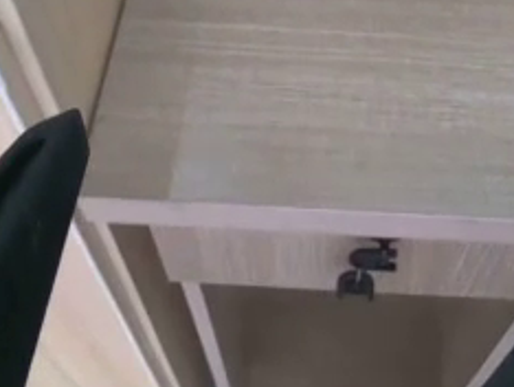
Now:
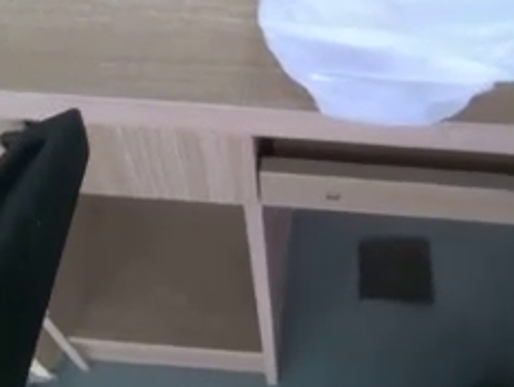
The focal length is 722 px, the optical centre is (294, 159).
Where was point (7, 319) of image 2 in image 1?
on the gripper
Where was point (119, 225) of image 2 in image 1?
hidden
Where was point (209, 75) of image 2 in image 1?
out of view
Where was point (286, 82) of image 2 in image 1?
out of view
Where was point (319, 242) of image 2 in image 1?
hidden
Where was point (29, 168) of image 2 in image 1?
on the gripper
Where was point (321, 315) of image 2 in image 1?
hidden
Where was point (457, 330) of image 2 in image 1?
out of view
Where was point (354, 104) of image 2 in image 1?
out of view
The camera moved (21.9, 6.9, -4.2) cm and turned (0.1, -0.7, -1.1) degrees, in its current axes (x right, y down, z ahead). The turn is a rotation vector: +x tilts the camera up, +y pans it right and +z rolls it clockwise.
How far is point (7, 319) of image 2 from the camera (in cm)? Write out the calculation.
Match in image 1: it moves with the camera, so can't triangulate
Estimated depth: about 9.6 cm
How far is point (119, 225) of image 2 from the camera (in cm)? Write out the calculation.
Match in image 1: hidden, so can't triangulate
Estimated depth: about 100.3 cm
